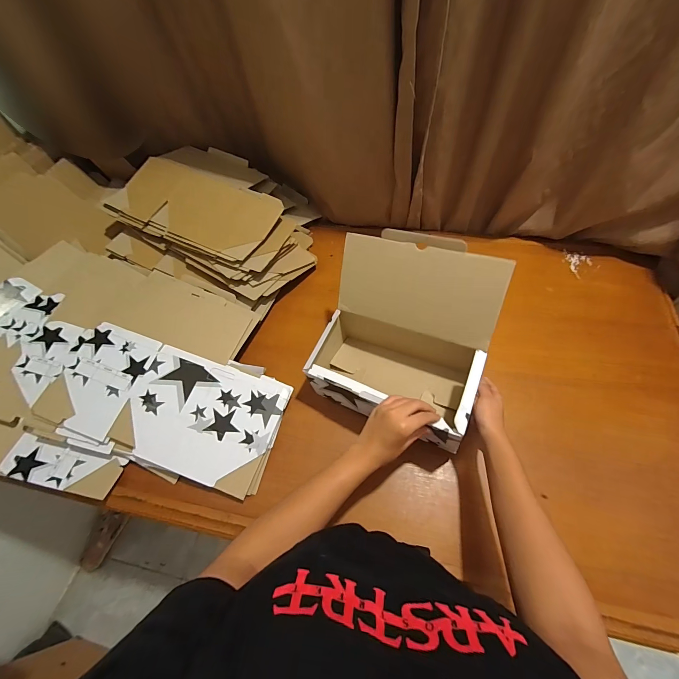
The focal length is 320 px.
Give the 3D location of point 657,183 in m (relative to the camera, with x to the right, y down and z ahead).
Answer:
(0.602, -0.296, 0.607)

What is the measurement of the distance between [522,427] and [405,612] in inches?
19.00

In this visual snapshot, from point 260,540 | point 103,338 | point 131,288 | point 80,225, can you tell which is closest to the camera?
point 260,540

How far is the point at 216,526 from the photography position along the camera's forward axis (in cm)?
54.8

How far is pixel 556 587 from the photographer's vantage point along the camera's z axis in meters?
0.316

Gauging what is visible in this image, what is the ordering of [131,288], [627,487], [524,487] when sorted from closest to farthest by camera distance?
1. [524,487]
2. [627,487]
3. [131,288]

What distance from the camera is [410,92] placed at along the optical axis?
555 mm

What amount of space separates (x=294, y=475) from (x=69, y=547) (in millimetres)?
1071

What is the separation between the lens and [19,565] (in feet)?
3.142

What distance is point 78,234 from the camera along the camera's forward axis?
824 millimetres

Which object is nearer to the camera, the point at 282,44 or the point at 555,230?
the point at 282,44

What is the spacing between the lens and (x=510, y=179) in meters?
0.695

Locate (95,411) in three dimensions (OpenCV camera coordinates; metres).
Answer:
(-0.447, 0.132, 0.589)

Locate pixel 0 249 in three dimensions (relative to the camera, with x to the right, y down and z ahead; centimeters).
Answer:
(-70.9, -18.7, 67.1)

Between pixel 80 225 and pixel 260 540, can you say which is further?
pixel 80 225

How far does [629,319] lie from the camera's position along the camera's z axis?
0.676m

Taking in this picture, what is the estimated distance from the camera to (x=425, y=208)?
2.669 ft

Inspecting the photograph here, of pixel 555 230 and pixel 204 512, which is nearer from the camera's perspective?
pixel 204 512

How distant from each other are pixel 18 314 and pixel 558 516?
1.073 m

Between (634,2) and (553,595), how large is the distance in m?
0.764

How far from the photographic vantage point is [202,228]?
2.368 ft

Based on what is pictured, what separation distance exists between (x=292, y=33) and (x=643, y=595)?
1001 millimetres

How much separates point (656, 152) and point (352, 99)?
54.8 centimetres
